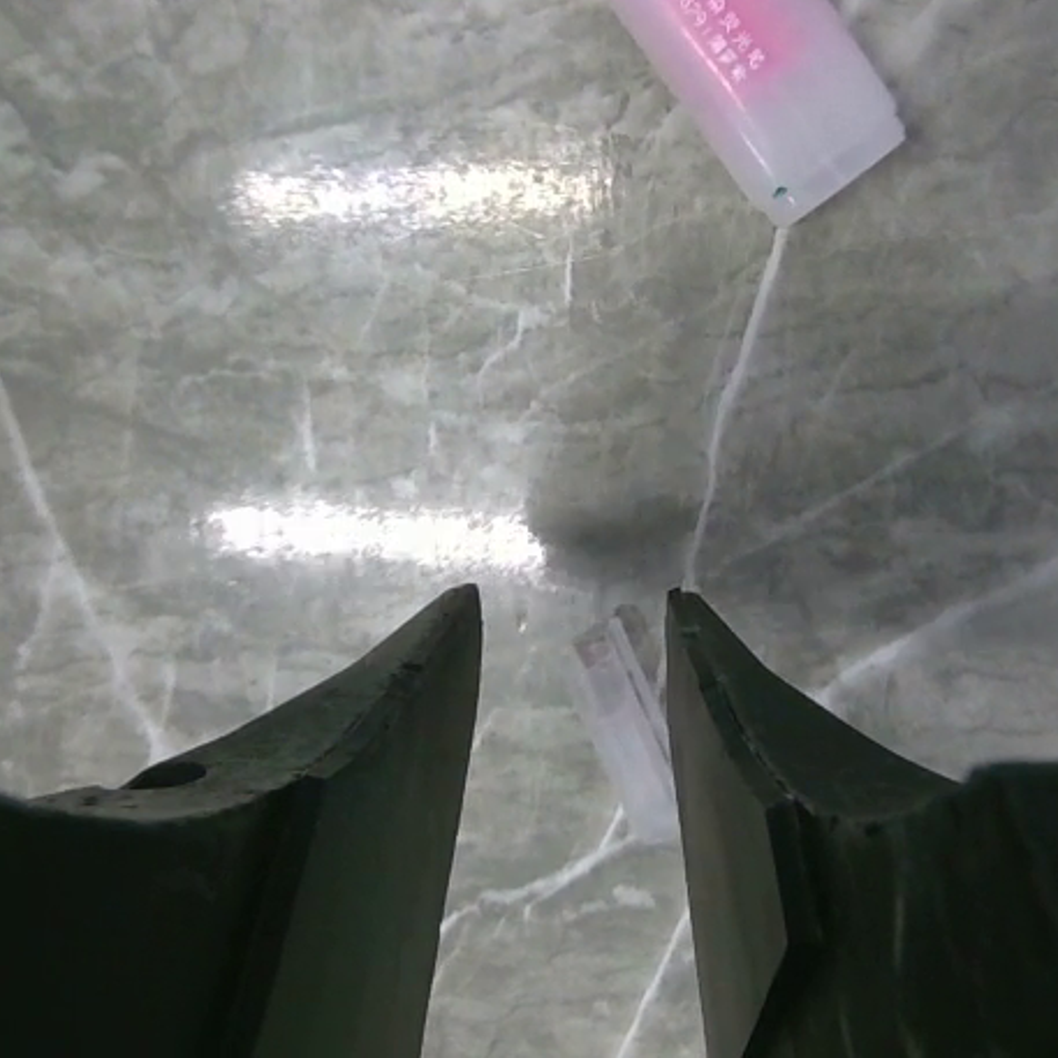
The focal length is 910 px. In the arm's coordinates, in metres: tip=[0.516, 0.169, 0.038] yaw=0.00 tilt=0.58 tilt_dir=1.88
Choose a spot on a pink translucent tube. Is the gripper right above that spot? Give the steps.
Pink translucent tube: at (741, 40)
Spot straight below the gripper: (594, 563)
Offset right in the image ≈ 0.025 m
Offset up in the image ≈ 0.084 m
Image right, in the arm's axes = (cos(yaw), sin(yaw)) = (cos(0.00), sin(0.00)) = (1.000, 0.000)
Image up, in the arm's axes = (-sin(yaw), cos(yaw)) = (0.000, 1.000)
Move = offset right × image right + offset up × image up = 0.025 × (1.000, 0.000) + 0.084 × (0.000, 1.000) = (0.025, 0.084) m
Target = tip + move = (0.516, 0.169) + (0.025, 0.084) = (0.541, 0.253) m
Distance to move = √(0.025² + 0.084²) = 0.088 m
Lined up (within 0.02 m)? 0.088 ≥ 0.02, so no
